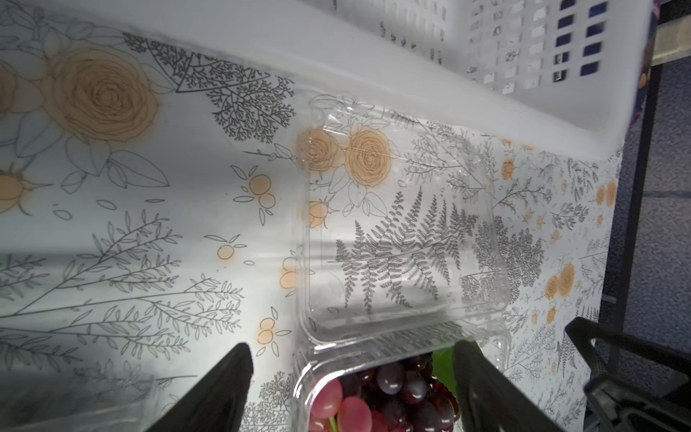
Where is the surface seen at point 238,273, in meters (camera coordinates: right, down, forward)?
(-0.067, 0.033, 0.147)

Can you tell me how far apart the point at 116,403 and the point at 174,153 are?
125 millimetres

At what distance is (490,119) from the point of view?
8.2 cm

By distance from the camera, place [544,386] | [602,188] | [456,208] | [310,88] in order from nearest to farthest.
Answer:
[310,88], [456,208], [544,386], [602,188]

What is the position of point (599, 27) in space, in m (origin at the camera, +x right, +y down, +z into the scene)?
(0.144, -0.101, 0.140)

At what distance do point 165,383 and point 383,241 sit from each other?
15.9 centimetres

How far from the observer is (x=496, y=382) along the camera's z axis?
6.6cm

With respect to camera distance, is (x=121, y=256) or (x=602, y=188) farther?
(x=602, y=188)

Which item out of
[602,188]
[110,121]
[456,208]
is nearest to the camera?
[110,121]

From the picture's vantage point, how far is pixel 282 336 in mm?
163

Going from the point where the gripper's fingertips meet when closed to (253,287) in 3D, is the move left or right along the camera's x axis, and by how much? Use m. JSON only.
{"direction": "left", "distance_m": 0.060}

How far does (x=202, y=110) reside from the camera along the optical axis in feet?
0.433

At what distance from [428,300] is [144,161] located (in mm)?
226

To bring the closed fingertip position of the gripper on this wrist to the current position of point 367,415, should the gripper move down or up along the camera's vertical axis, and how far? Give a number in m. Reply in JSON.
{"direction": "down", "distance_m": 0.045}

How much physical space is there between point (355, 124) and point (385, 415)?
0.180m

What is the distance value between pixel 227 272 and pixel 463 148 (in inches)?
8.57

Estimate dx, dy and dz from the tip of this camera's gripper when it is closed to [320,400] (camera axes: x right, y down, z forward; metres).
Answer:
(-0.015, 0.038, 0.028)

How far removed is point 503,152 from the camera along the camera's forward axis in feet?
0.840

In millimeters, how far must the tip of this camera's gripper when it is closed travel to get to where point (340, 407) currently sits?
54

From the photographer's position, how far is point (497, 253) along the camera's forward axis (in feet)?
0.874

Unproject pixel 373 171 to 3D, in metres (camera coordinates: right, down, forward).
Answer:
(0.018, -0.030, 0.185)

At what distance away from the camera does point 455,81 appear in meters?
0.072

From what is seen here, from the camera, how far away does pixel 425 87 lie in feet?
0.220

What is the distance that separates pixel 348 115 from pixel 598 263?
0.486 metres

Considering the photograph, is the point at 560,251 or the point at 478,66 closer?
the point at 478,66

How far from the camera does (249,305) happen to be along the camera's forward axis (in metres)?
0.152

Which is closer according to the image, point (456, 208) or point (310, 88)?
point (310, 88)
